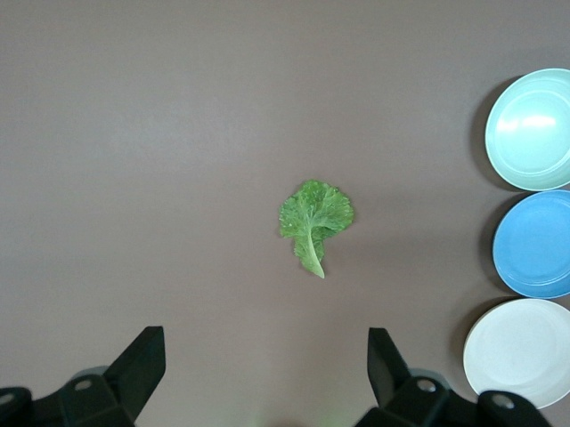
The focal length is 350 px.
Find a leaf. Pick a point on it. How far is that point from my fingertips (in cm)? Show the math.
Where the fingertips would meet: at (266, 347), depth ≈ 16.4 cm
Leaf: at (317, 213), depth ≈ 60.6 cm
Ahead = object depth − fingertip depth = 60.6 − 16.4 = 44.2 cm
Right of the fingertips ≈ 6.2 cm
Down from the fingertips ≈ -7.0 cm
Straight-line distance = √(ahead² + right² + down²) = √(44.2² + 6.2² + (-7.0)²) = 45.2 cm
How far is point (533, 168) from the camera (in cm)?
59.3
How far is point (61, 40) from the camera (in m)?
0.581
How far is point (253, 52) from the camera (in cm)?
58.0
